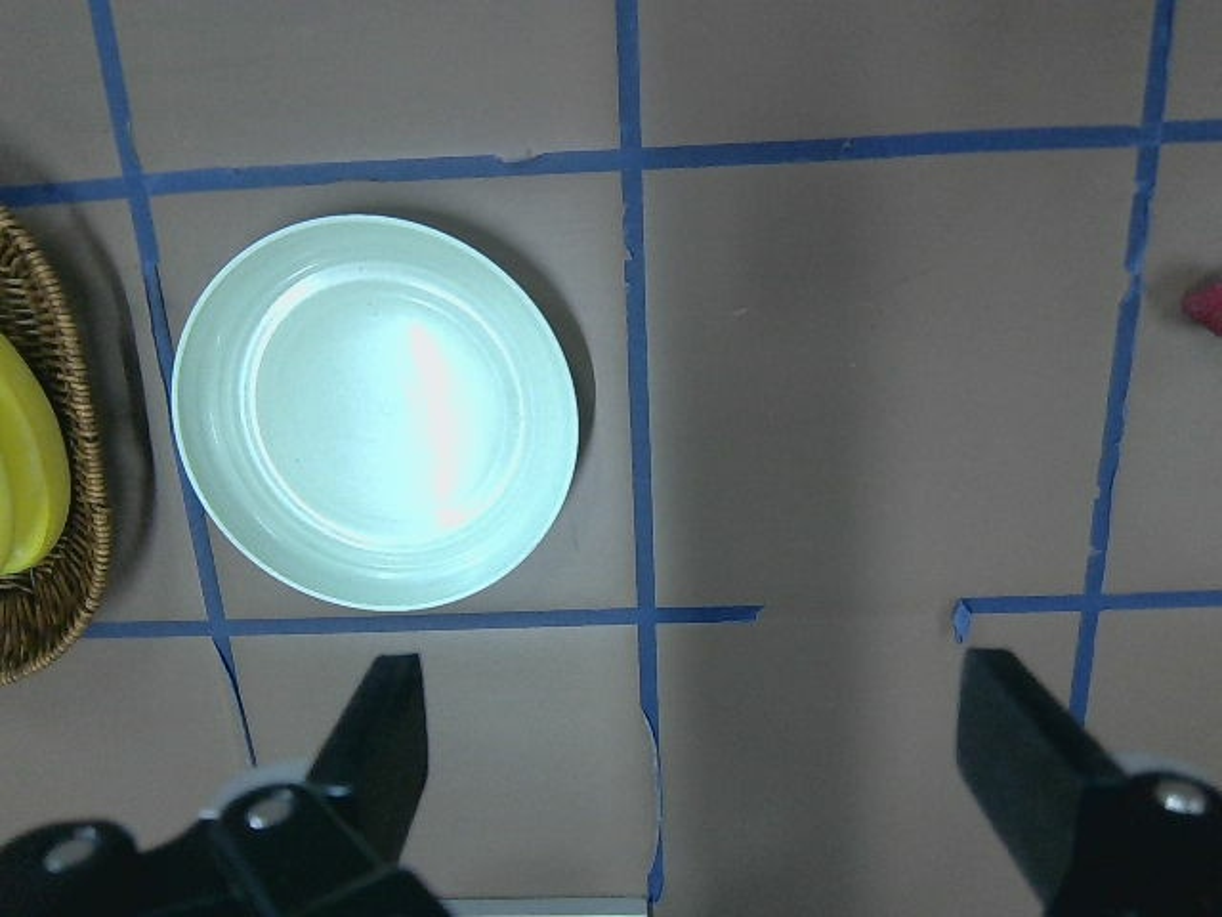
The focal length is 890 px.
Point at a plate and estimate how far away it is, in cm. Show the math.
Position in the image: (375, 402)
Edge pixels: (226, 266), (521, 560)
Apparent size = sqrt((521 - 226)^2 + (560 - 266)^2) = 416 px
Actual size ≈ 19.8 cm
Depth = focal length * actual size / apparent size = 890 * 19.8 / 416 = 42.4 cm
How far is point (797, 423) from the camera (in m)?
0.455
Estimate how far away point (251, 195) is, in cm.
42.7
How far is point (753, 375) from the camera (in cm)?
44.8
